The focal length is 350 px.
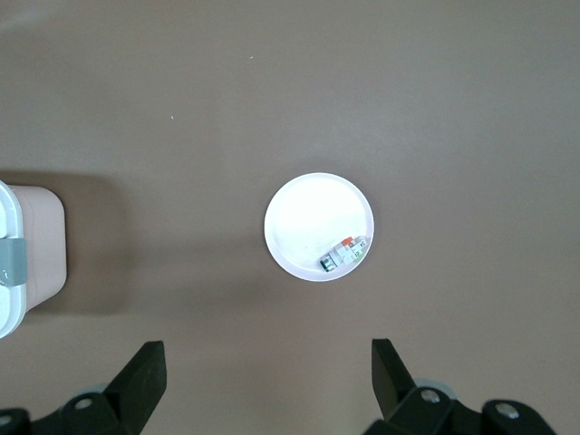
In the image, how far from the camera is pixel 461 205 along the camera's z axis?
0.60 meters

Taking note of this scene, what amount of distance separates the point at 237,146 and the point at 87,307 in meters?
0.40

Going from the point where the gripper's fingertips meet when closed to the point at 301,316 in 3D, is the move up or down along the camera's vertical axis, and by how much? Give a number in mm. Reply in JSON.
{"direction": "down", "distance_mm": 115}

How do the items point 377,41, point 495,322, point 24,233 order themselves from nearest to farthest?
1. point 24,233
2. point 377,41
3. point 495,322

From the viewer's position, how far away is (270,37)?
578 millimetres

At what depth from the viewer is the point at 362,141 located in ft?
1.94

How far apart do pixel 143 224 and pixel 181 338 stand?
0.22 meters

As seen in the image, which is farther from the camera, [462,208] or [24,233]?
[462,208]

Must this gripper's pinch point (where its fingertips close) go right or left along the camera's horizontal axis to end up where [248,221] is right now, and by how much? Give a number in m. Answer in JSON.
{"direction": "left", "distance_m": 0.065}

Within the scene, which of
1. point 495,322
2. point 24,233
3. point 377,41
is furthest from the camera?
point 495,322

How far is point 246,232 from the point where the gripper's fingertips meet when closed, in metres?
0.46

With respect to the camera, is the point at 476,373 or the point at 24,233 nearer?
the point at 24,233

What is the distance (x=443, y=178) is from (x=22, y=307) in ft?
2.22

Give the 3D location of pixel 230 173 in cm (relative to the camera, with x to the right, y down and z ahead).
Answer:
(-10.6, -7.8, 60.4)

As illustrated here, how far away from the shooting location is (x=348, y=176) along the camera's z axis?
59.9 cm

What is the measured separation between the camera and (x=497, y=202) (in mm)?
597

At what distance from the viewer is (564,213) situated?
0.59m

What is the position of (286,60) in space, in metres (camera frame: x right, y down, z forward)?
(-0.009, -0.264, 0.582)

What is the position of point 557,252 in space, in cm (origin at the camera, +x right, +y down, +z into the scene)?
(46.1, 5.8, 60.3)

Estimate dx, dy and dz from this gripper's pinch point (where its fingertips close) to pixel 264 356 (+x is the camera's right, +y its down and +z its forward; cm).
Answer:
(-4.0, 19.1, 47.3)

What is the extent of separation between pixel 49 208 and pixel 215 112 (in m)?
0.31

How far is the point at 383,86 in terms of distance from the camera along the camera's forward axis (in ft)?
1.91

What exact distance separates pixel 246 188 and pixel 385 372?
505mm

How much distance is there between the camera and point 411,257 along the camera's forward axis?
24.04 inches

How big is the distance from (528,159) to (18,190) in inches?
32.30

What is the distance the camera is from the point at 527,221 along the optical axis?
59.8 centimetres

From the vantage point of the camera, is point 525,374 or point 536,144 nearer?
point 536,144
